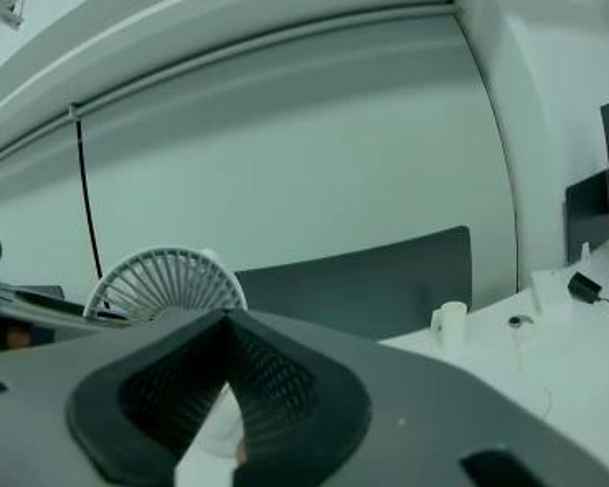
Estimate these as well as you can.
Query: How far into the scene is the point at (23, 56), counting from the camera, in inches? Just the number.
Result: 16.0
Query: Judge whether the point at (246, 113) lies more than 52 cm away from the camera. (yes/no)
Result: yes
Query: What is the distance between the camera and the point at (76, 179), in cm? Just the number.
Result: 78.1
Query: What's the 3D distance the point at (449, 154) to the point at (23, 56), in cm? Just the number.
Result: 174.8
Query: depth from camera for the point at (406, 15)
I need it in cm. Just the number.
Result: 71.2
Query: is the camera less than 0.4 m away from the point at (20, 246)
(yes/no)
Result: no
